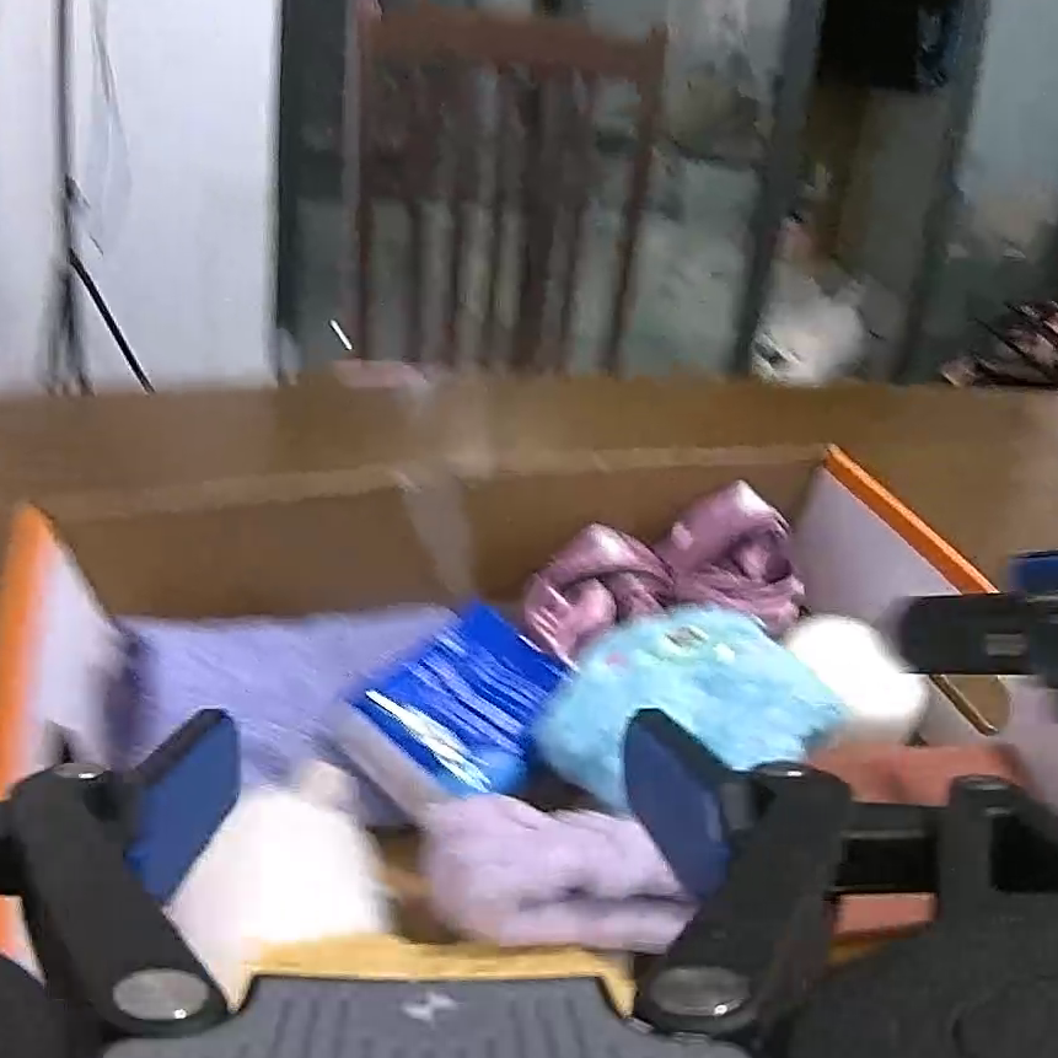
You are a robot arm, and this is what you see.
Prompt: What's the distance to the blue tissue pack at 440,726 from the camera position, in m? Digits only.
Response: 0.272

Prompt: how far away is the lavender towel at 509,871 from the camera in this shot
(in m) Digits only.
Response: 0.203

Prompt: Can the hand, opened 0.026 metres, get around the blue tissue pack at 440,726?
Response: no

